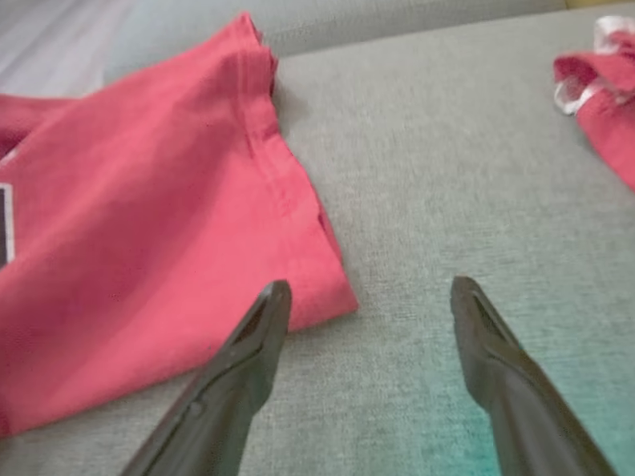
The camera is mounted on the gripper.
Q: Can you tell how far the spot at column 159, row 289 is from the camera?
A) 0.083 metres
B) 0.151 metres
A: B)
Q: Need to know if the spot at column 134, row 238 is further from the camera than the spot at column 560, row 13.
A) No
B) Yes
A: A)
Q: Where along the depth axis is the spot at column 611, row 69, counting from the camera?
A) 0.334 metres
B) 0.224 metres
C) 0.150 metres
D) 0.498 metres
A: C)
Q: What is the distance between the camera and the spot at column 168, row 373?
A) 0.055 metres
B) 0.085 metres
C) 0.036 metres
D) 0.131 metres
A: D)
Q: Checking: how far is the spot at column 193, row 357 from my camera right now?
A) 0.234 metres
B) 0.128 metres
A: B)
Q: How far is it from the spot at column 51, row 405 over to the spot at column 560, row 13?
A) 0.171 metres
B) 0.364 metres
C) 0.080 metres
A: B)
